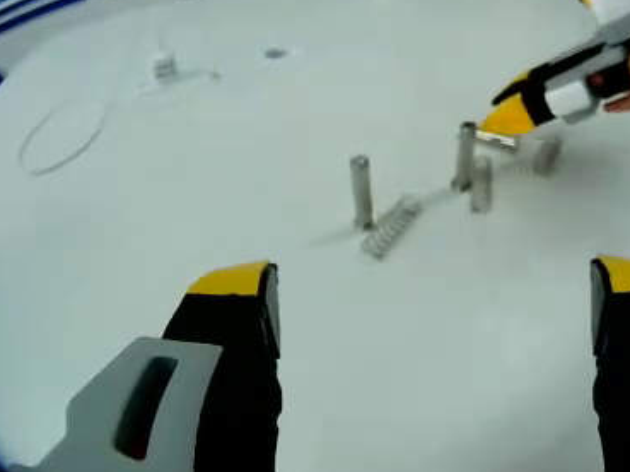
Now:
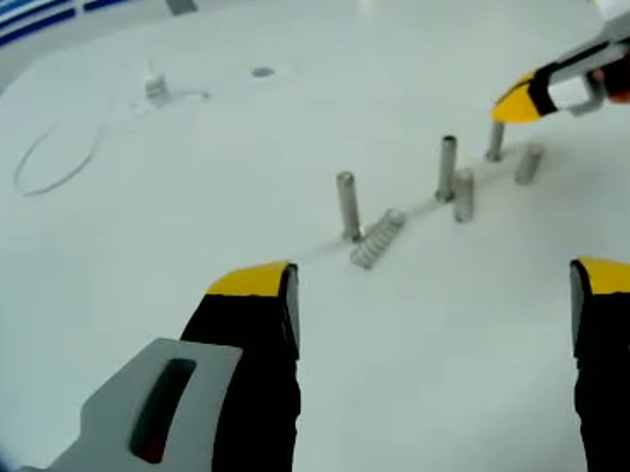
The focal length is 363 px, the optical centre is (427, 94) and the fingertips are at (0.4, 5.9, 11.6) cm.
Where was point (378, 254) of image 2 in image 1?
[390, 243]
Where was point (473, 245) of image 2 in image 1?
[488, 236]
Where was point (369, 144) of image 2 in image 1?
[383, 129]
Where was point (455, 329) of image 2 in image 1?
[467, 322]
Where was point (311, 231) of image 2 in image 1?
[320, 218]
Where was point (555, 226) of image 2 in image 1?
[573, 220]
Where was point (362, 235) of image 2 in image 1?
[375, 222]
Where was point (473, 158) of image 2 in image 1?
[490, 147]
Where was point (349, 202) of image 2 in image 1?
[362, 187]
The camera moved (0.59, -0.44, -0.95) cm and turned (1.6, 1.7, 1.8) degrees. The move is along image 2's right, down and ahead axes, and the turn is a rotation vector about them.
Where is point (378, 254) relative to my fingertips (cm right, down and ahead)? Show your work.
In image 1: (390, 243)
Lens distortion: too large to triangulate
Depth ~ 23.7 cm
Right of the camera ~ -3.5 cm
Down from the camera ~ 11.3 cm
From the fingertips = (right, down, depth) - fingertips = (-3.5, 11.3, 23.7) - (0.4, 5.9, 11.6) = (-3.9, 5.4, 12.1) cm
Between the fingers? no
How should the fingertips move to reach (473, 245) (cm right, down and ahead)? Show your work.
In image 1: (488, 236)
Lens distortion: small
Corrected for the turn = (488, 236) rotated by (-1.6, -1.7, -1.8) degrees = (482, 245)
Disparity in x = 482 - 473 = 9 px, too small to triangulate
Depth ~ 24.8 cm
Right of the camera ~ 3.4 cm
Down from the camera ~ 11.1 cm
From the fingertips = (right, down, depth) - fingertips = (3.4, 11.1, 24.8) - (0.4, 5.9, 11.6) = (3.0, 5.2, 13.2) cm
Between the fingers? no
